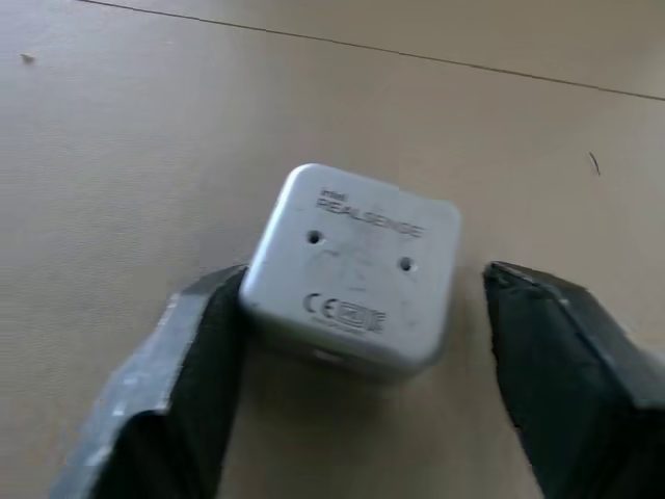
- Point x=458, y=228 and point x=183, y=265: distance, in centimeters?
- 6.7 centimeters
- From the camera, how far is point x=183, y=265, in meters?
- 0.103 meters
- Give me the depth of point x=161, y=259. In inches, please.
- 4.1 inches
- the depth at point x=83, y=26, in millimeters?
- 142 millimeters
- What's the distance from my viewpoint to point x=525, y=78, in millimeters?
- 147 millimeters
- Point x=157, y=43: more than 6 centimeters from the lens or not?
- Yep
